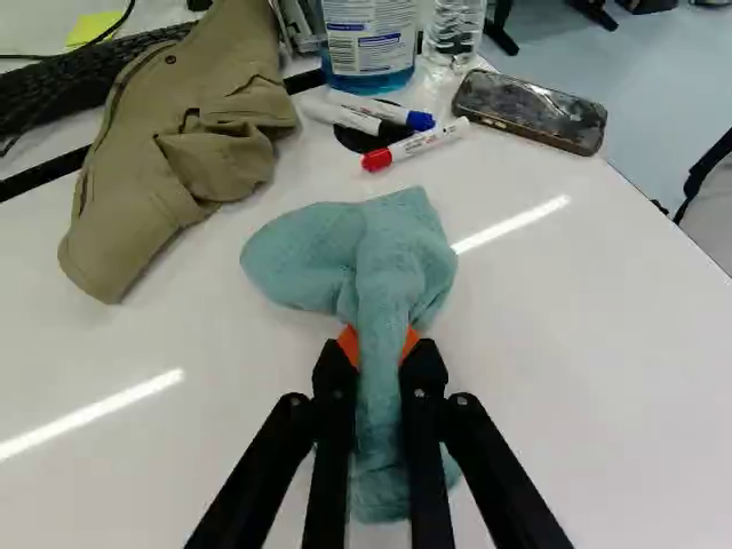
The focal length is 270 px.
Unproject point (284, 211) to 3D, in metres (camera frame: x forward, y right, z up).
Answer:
(0.257, -0.087, 0.070)

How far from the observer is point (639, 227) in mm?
247

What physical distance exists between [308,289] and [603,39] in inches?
112.45

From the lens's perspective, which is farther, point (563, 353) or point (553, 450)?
point (563, 353)

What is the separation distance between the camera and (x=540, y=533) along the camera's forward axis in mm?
76

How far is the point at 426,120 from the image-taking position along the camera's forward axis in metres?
0.280

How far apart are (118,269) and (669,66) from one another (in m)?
2.964

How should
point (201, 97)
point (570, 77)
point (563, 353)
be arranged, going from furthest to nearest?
point (570, 77) → point (201, 97) → point (563, 353)

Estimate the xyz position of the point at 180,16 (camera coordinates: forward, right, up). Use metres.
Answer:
(0.397, -0.299, 0.409)

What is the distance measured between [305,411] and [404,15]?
0.358m

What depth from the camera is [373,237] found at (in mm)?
154

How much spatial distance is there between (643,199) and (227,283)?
0.397 meters

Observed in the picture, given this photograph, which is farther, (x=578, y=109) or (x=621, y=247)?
(x=578, y=109)

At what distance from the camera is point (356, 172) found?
276 mm

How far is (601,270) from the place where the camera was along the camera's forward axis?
23.0 cm

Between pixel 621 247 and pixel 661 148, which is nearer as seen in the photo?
pixel 621 247

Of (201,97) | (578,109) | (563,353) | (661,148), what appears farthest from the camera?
(661,148)

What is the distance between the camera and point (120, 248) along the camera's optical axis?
21.2cm

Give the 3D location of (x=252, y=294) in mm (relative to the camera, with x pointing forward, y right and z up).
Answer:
(223, -102, -8)

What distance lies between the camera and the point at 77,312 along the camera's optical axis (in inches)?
8.59

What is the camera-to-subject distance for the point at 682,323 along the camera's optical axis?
0.211 m

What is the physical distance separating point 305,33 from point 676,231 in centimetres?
46.4

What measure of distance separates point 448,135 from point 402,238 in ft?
0.621
